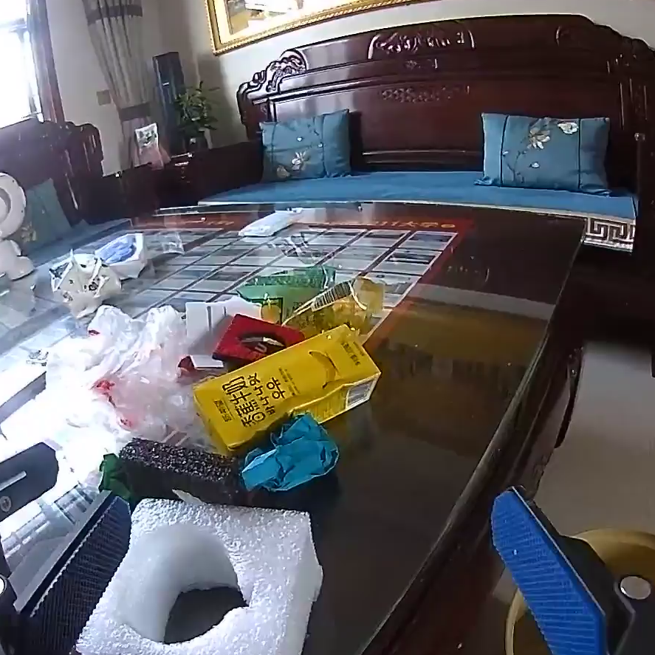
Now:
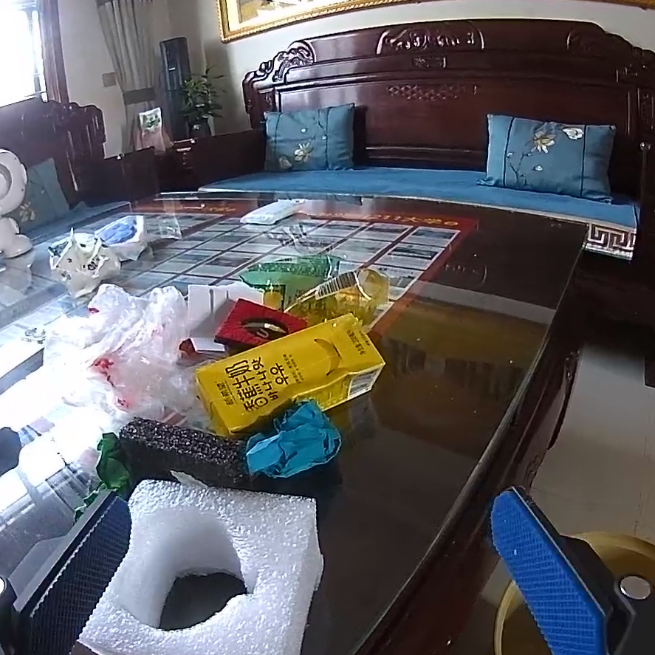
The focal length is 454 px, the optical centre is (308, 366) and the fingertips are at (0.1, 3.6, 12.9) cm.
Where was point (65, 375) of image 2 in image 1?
[68, 397]
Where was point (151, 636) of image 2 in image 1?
[152, 650]
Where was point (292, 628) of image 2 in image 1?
[287, 639]
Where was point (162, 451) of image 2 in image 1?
[160, 470]
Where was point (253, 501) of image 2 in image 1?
[248, 516]
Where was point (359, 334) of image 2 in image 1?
[353, 345]
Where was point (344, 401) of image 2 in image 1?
[341, 412]
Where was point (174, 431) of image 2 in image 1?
[171, 451]
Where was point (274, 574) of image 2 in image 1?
[268, 587]
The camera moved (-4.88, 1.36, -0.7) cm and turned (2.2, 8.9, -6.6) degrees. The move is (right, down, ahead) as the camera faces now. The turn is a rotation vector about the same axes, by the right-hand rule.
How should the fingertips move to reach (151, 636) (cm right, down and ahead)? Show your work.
Match in image 1: (152, 650)
Lens distortion: too large to triangulate
Estimated depth ≈ 13.9 cm
Right of the camera ≈ -5.8 cm
Down from the camera ≈ 10.0 cm
Offset = (right, down, depth) - fingertips = (-5.8, 10.0, 13.9) - (0.1, 3.6, 12.9) = (-5.9, 6.4, 1.0) cm
Between the fingers? no
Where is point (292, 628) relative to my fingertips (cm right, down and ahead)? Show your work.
Match in image 1: (287, 639)
Lens distortion: too large to triangulate
Estimated depth ≈ 14.3 cm
Right of the camera ≈ -0.6 cm
Down from the camera ≈ 9.4 cm
Offset = (right, down, depth) - fingertips = (-0.6, 9.4, 14.3) - (0.1, 3.6, 12.9) = (-0.7, 5.8, 1.4) cm
Between the fingers? no
